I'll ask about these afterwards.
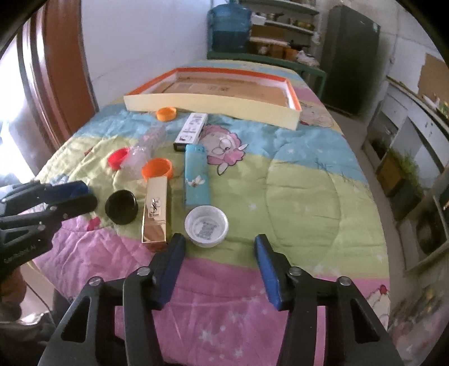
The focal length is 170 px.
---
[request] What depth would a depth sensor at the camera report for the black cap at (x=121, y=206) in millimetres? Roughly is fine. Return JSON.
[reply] {"estimate_mm": 133}
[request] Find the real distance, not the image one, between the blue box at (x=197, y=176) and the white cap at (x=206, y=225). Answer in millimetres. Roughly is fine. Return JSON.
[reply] {"estimate_mm": 44}
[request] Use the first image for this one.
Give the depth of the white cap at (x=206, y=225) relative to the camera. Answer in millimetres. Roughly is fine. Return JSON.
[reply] {"estimate_mm": 132}
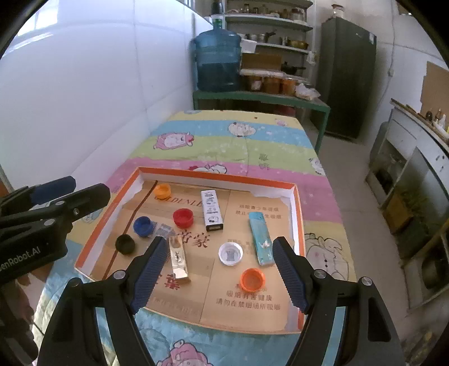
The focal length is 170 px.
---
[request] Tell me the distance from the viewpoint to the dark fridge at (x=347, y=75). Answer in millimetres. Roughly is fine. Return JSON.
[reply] {"estimate_mm": 1141}
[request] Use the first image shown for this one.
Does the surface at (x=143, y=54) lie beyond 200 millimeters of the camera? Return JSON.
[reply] {"estimate": true}
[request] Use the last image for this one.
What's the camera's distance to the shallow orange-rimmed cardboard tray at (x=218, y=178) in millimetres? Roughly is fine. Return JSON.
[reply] {"estimate_mm": 297}
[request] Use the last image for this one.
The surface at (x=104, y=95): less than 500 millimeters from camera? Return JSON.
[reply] {"estimate": true}
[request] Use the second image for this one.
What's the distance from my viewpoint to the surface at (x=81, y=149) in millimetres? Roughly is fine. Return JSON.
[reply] {"estimate_mm": 257}
